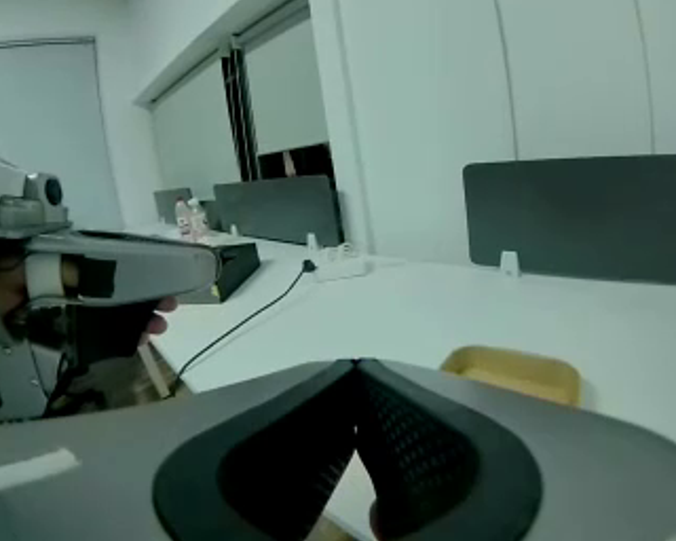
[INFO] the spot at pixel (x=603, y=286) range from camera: 0.52 meters
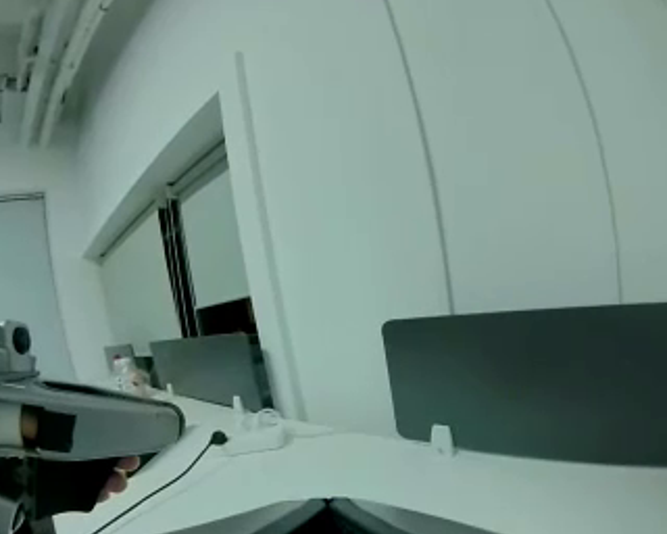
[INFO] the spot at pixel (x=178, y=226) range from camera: 1.53 meters
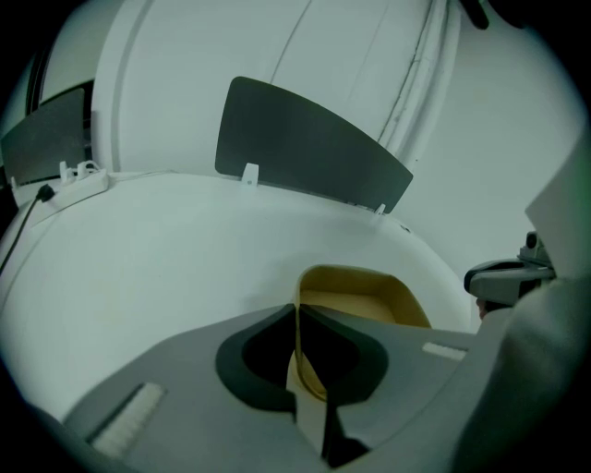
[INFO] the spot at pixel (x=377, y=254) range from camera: 0.31 meters
